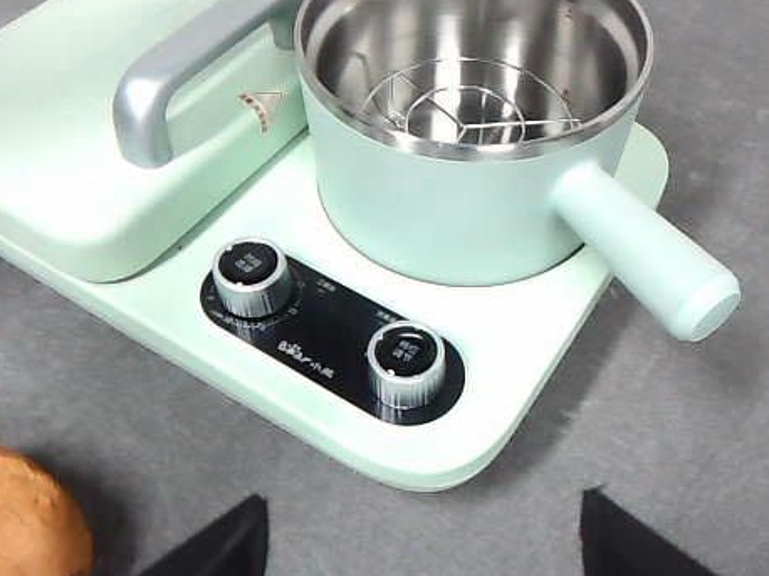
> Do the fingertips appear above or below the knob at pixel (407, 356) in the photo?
below
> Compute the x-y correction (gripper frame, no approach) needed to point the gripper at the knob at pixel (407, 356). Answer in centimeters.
left: 0.7; down: 5.0
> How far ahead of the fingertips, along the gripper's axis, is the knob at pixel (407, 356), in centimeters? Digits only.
18.8
